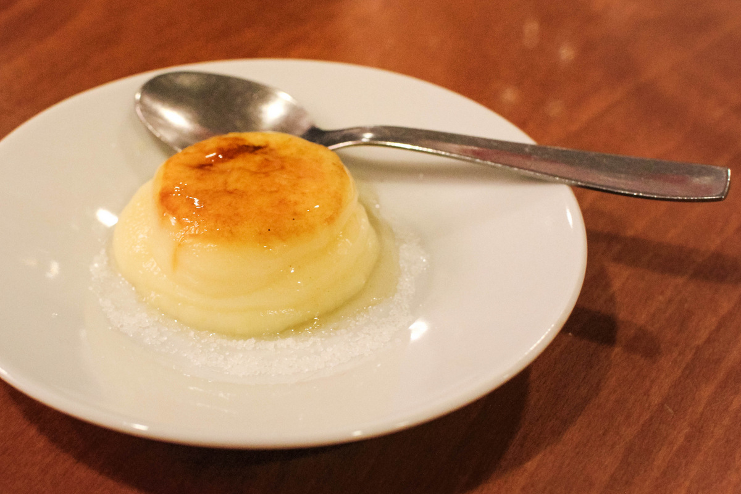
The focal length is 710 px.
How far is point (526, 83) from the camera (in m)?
0.272
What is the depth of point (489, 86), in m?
0.270
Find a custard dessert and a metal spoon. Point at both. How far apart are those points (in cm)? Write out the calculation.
Custard dessert: at (246, 234), depth: about 16.9 cm
Metal spoon: at (278, 112), depth: about 21.6 cm
Offset across the image: about 3.8 cm
Depth offset = 21.6 - 16.9 = 4.7 cm
Total distance = sqrt(offset across the image^2 + depth offset^2) = sqrt(3.8^2 + 4.7^2) = 6.0 cm
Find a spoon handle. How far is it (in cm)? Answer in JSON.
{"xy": [551, 162], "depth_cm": 18.3}
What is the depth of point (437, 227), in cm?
19.5
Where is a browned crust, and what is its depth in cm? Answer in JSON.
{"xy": [253, 188], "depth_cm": 17.9}
